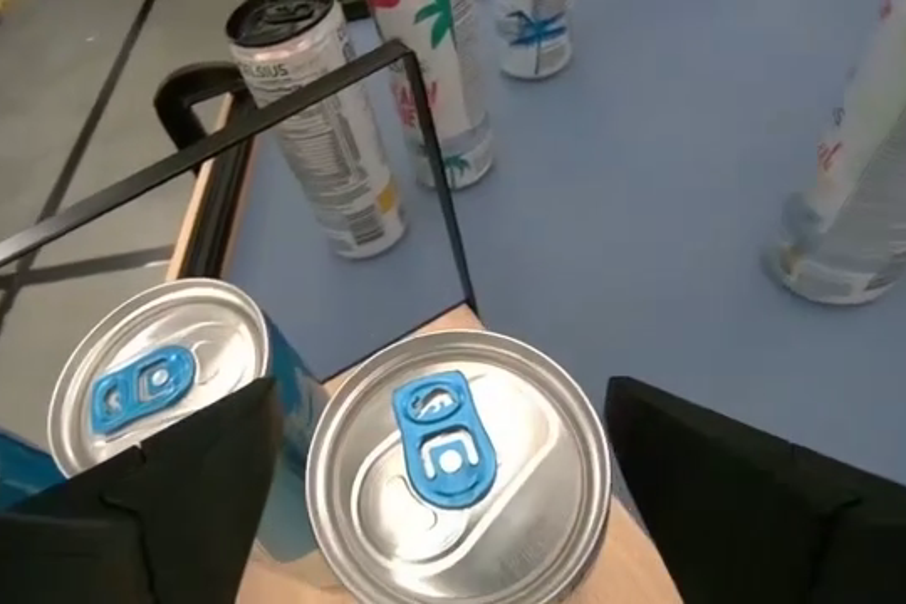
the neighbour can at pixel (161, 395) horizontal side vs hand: Left
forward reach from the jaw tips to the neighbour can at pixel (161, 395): 1 cm
